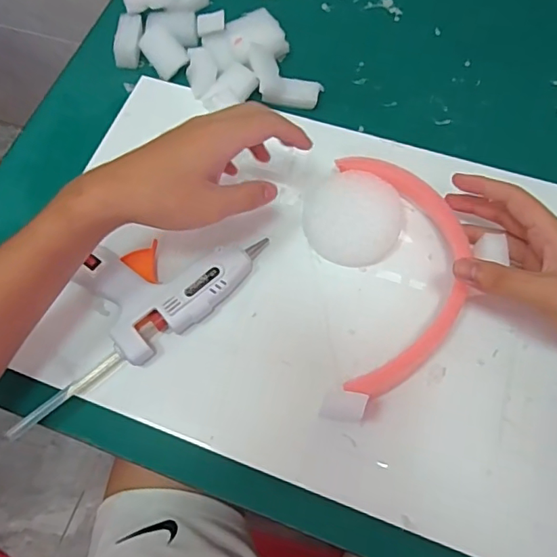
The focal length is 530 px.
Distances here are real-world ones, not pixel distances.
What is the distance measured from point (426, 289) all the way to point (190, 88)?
29.3cm

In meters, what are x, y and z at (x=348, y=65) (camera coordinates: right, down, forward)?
(0.072, -0.217, 0.535)

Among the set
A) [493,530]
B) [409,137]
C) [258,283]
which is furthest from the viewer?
[409,137]

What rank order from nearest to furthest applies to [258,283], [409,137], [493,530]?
[493,530]
[258,283]
[409,137]

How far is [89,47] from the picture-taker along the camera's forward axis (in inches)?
21.22

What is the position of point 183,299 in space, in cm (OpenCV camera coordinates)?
(-7.2, 1.5, 40.0)

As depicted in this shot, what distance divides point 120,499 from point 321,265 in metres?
0.328

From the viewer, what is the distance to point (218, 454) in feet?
1.267

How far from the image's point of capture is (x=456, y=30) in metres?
0.545

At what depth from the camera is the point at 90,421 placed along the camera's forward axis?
391 mm

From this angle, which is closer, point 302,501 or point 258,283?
point 302,501

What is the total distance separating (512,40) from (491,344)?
323 millimetres

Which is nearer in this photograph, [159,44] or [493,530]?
[493,530]

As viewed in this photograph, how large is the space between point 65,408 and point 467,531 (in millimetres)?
287

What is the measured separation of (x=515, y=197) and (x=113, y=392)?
0.319 meters

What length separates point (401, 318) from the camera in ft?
1.371

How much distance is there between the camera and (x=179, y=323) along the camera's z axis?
0.401m

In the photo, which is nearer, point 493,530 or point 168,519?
point 493,530

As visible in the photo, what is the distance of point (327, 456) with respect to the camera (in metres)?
0.382

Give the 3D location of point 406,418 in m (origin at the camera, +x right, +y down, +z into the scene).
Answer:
(0.090, 0.098, 0.387)

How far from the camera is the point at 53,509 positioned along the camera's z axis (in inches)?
43.27

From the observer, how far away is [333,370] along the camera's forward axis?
401 mm

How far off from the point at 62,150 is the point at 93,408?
0.252 m
